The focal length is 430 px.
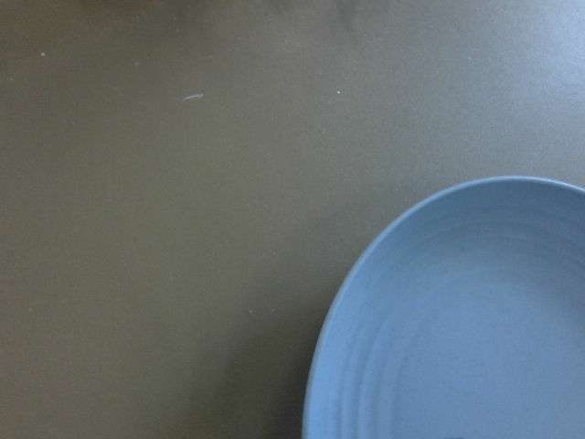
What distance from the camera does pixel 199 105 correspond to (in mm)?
206

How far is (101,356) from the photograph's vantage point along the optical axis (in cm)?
16.4

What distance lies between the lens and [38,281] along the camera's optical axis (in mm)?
167

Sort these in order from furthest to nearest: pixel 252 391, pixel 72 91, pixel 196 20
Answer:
pixel 196 20 → pixel 72 91 → pixel 252 391

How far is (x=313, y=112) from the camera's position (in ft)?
0.719

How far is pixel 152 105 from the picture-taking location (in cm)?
20.0

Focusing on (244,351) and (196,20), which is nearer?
(244,351)

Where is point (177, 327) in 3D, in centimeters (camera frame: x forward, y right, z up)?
(17.3, -4.7, -4.3)

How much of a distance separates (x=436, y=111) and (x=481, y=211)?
7.0 cm

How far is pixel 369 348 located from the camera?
177 mm

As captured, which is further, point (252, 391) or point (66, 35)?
point (66, 35)

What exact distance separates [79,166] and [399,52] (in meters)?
0.180

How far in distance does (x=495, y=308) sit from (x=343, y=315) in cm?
8.7

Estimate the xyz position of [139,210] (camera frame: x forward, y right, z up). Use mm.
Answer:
(184, -67, 5)

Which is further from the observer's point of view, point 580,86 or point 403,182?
point 580,86

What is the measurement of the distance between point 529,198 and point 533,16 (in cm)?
15.6

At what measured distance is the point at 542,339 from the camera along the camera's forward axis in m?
0.202

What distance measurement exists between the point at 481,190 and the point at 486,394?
0.298ft

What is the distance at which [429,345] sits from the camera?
189mm

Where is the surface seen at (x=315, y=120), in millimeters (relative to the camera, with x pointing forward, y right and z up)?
(218, 12, 52)

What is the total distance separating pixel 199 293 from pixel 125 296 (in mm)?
29

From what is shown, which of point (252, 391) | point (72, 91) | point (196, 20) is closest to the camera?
point (252, 391)

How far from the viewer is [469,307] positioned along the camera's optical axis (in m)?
0.199
